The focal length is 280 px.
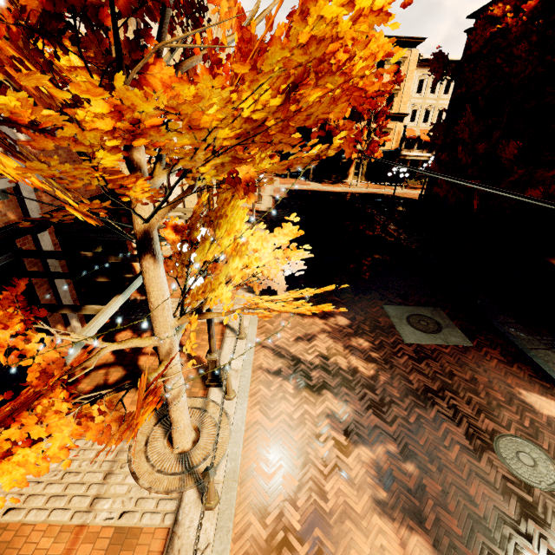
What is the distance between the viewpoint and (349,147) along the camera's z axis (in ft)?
8.07

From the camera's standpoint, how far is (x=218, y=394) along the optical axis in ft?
20.4

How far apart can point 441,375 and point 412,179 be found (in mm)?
36709

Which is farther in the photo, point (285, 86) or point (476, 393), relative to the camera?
point (476, 393)

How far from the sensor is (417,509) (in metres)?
4.55

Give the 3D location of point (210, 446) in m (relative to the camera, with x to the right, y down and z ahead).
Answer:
(-1.25, 3.14, 5.16)

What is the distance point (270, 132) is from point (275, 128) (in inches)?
1.8

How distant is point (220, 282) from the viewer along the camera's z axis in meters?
3.25

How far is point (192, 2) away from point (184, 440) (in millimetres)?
6677

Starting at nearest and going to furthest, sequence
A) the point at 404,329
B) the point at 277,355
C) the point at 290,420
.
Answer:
the point at 290,420 < the point at 277,355 < the point at 404,329

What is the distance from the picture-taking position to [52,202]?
6.57 m

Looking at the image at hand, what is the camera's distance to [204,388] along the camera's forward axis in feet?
20.8

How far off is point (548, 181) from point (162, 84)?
11.9 m

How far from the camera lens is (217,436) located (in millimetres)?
4699

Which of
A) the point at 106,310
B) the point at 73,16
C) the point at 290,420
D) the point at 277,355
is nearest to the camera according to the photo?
the point at 73,16

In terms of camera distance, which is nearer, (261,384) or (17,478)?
(17,478)

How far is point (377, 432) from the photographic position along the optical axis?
5.71 meters

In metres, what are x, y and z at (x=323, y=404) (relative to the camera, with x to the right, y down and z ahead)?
(1.02, 2.86, 6.24)

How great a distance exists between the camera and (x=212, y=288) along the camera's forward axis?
3350 millimetres

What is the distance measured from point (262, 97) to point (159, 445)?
5.84 meters

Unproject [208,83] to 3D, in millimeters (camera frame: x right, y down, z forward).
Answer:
(-336, -943, 1351)

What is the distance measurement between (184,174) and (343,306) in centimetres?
848

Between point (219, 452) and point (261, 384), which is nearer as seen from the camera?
point (219, 452)
